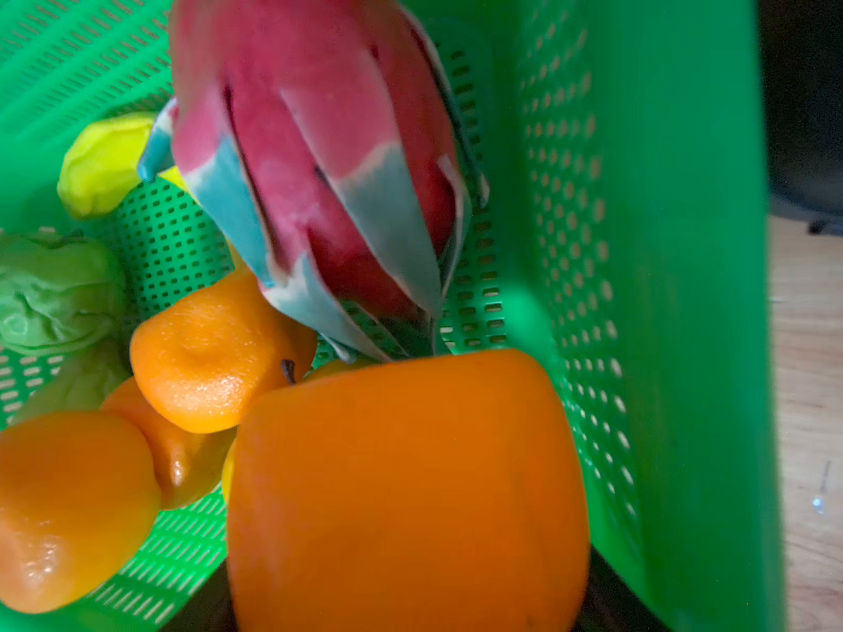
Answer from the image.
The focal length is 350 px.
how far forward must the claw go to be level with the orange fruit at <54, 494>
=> Roughly 33 mm
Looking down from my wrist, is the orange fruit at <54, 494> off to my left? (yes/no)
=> Yes
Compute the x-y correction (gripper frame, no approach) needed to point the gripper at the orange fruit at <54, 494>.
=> Left 140 mm; down 38 mm
